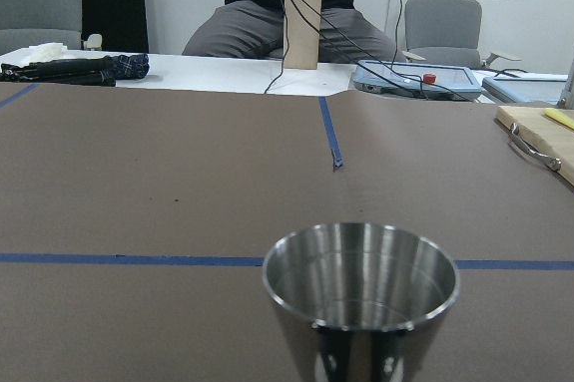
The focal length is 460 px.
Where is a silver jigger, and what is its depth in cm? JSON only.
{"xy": [363, 292], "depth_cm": 21.5}
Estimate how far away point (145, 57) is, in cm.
106.7
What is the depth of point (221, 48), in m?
1.39
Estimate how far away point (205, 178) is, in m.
0.43
